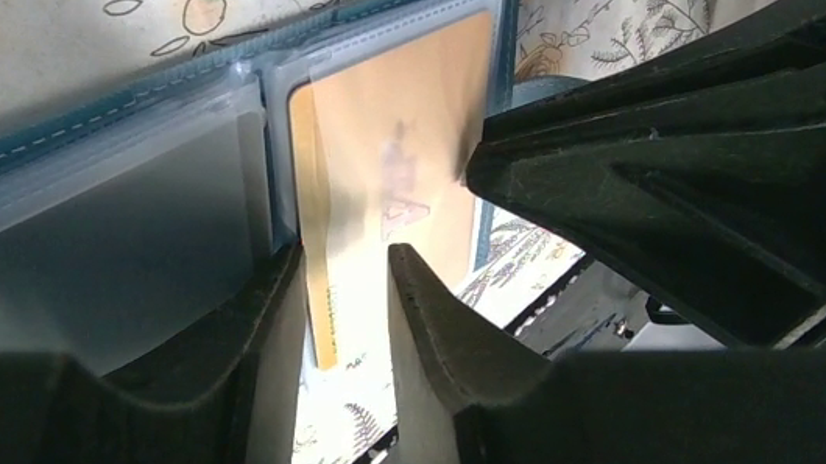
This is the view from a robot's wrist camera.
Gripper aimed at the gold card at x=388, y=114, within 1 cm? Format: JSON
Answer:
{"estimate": false}
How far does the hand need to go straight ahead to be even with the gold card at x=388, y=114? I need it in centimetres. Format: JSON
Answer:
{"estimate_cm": 2.2}
